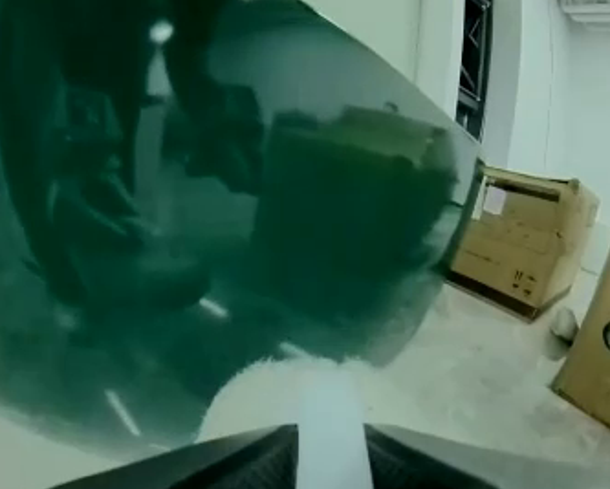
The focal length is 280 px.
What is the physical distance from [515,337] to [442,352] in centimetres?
32.6

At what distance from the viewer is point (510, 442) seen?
0.371 m

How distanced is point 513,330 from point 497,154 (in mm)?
1372

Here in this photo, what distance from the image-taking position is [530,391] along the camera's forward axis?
0.498 meters

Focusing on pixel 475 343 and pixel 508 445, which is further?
pixel 475 343

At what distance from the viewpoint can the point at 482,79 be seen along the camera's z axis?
1.607 metres

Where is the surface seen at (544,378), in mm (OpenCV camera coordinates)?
(649, 340, 538)

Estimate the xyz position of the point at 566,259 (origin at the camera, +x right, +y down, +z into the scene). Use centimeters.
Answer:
(100.6, 2.1, 81.8)

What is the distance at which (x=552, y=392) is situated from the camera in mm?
484

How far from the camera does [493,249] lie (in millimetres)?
942

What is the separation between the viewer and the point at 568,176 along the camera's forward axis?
6.895 ft

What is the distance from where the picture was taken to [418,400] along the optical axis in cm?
49.6

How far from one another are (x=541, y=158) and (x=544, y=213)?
1711 mm

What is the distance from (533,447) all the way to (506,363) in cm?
29.0

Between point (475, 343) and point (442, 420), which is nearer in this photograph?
point (442, 420)

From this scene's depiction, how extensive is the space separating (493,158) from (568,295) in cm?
102.0

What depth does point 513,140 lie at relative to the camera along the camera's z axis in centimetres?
154.6

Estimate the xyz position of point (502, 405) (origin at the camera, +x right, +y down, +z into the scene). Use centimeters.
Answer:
(44.4, 34.8, 46.5)

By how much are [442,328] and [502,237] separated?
45.2 cm

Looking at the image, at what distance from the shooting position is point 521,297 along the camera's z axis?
848 millimetres
